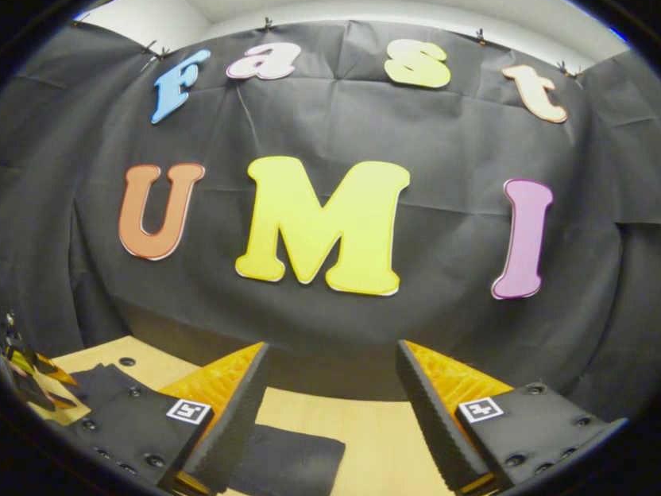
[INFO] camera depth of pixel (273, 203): 59.1 cm
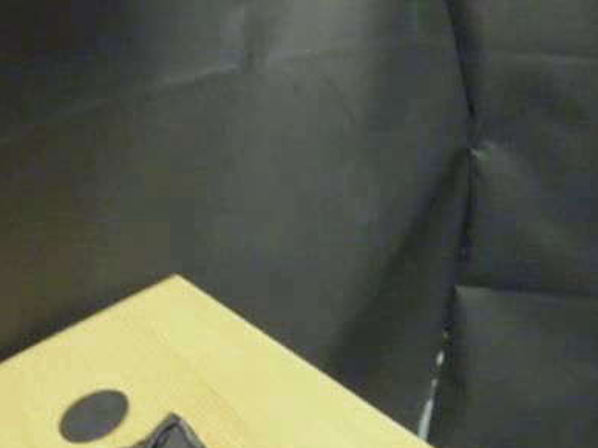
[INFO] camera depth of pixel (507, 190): 61.5 cm
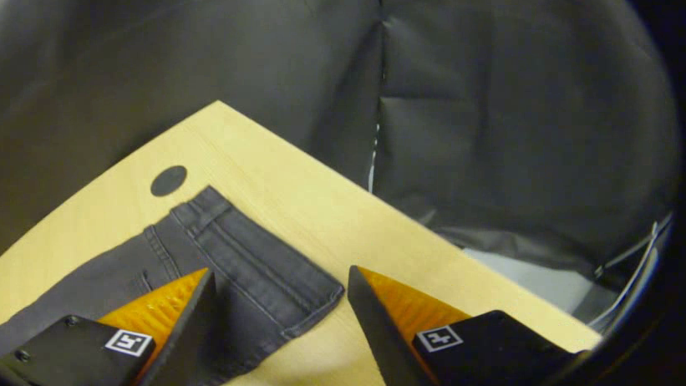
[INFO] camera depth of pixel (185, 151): 31.1 cm
